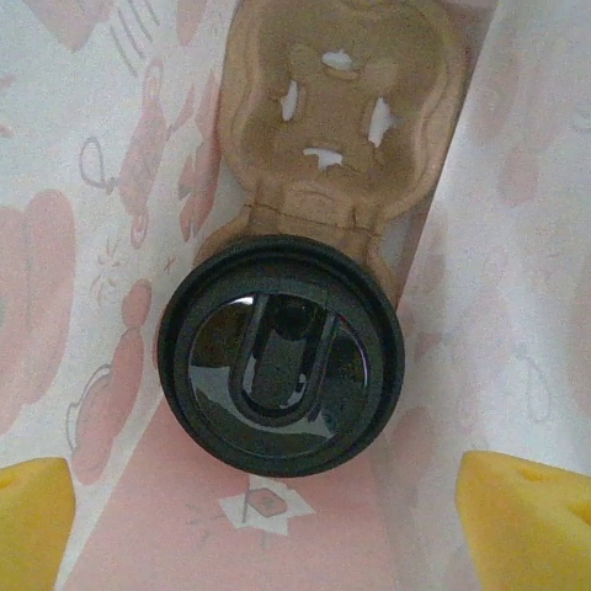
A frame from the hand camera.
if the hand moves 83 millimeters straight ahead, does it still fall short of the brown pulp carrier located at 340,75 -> Yes.
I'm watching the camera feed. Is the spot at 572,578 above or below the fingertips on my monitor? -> Below.
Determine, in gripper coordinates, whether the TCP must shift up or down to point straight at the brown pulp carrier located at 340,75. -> Up.
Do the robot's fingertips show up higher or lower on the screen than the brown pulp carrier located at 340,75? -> Lower.
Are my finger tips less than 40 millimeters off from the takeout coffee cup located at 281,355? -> No.
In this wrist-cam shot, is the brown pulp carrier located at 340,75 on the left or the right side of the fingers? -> right
